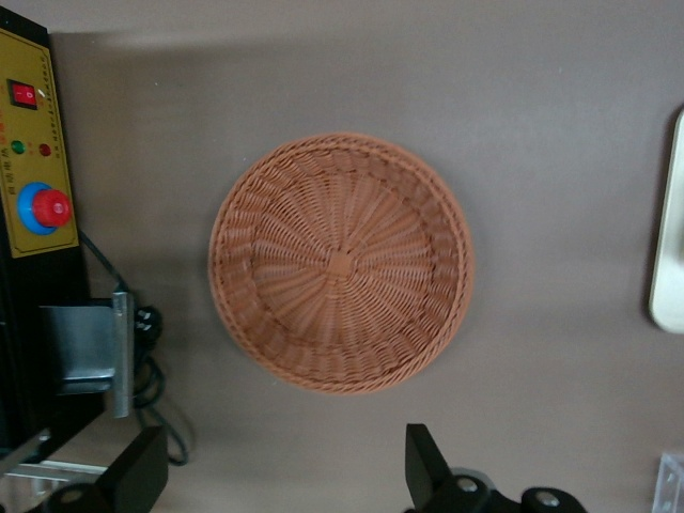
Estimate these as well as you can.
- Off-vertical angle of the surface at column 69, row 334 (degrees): 61
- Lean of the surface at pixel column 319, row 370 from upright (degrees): 34
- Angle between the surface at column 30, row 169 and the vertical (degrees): 2
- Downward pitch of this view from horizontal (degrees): 79
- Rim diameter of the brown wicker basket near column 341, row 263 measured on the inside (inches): 10.7
